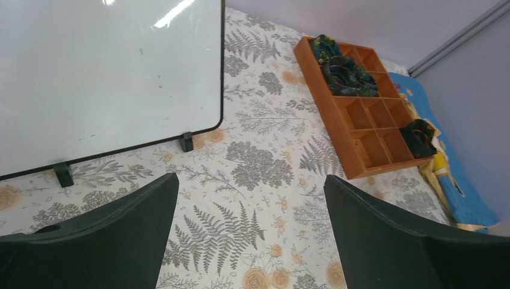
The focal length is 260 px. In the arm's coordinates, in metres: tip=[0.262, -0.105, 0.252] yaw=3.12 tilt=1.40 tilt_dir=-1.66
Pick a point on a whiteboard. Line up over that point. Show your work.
Whiteboard: pixel (112, 63)
Where the gripper would land: (181, 244)
Error right in the picture ≈ -0.121 m
Error up in the picture ≈ 0.163 m
Picture right, in the arm's axes = (cos(yaw), sin(yaw)) = (cos(3.12), sin(3.12)) = (-1.000, 0.022)
Picture up, in the arm's axes = (-sin(yaw), cos(yaw)) = (-0.022, -1.000)
Move = error right * picture right + error up * picture up = -0.121 * (-1.000, 0.022) + 0.163 * (-0.022, -1.000) = (0.117, -0.166) m
New position = tip + move = (0.262, -0.105) + (0.117, -0.166) = (0.379, -0.271) m
Distance to move = sqrt(0.117^2 + (-0.166)^2) = 0.203 m
Lined up before moving (within 0.02 m)? 0.203 >= 0.02, so no
